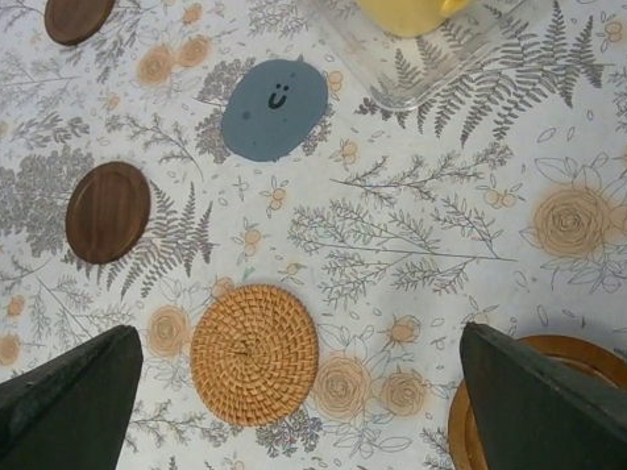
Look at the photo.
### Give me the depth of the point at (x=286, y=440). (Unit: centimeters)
Roughly 36.9cm from the viewpoint.

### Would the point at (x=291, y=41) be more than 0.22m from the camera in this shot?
Yes

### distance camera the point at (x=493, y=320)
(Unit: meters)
Maybe 0.337m.

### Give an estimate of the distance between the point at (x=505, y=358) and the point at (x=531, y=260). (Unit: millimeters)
Looks like 238mm.

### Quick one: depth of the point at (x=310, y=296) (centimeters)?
The camera is 38.9cm from the point at (x=310, y=296).

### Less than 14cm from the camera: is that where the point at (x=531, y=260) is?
No

